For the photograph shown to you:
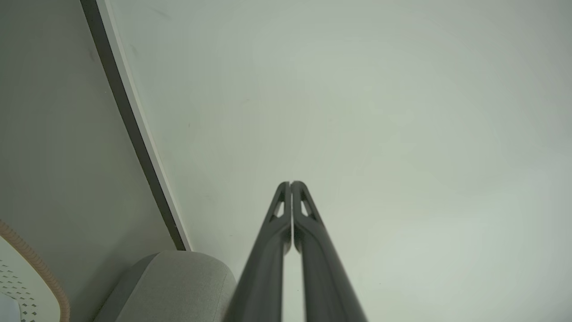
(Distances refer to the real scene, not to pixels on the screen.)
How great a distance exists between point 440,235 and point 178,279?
0.957 metres

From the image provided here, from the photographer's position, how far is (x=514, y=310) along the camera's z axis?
3.859 feet

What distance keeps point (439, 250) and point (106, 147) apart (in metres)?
1.263

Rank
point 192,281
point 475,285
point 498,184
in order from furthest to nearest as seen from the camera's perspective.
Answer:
point 475,285 > point 498,184 > point 192,281

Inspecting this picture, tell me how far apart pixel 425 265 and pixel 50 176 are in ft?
4.333

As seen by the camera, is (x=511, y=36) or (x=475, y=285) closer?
(x=511, y=36)

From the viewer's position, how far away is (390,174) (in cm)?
71.2

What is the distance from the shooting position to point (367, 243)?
2.948 ft

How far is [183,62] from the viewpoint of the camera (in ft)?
1.786

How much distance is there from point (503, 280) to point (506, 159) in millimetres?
795

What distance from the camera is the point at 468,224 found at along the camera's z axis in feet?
2.685

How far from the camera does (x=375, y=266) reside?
3.211 feet

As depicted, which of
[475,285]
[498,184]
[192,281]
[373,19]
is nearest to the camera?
[373,19]

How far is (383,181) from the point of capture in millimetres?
729

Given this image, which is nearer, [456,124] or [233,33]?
[233,33]

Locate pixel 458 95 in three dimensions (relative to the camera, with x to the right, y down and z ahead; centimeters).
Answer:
(46.6, -20.4, 57.0)

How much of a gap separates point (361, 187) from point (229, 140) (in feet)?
1.527

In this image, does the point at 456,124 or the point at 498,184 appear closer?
the point at 456,124

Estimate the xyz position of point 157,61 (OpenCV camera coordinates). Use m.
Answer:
(-0.330, -0.283, 0.543)

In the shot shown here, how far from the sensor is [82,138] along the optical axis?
508 mm

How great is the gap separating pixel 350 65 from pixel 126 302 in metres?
0.825

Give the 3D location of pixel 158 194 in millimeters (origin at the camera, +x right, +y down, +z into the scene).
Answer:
(-468, 87, 783)

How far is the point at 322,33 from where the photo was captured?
505 millimetres
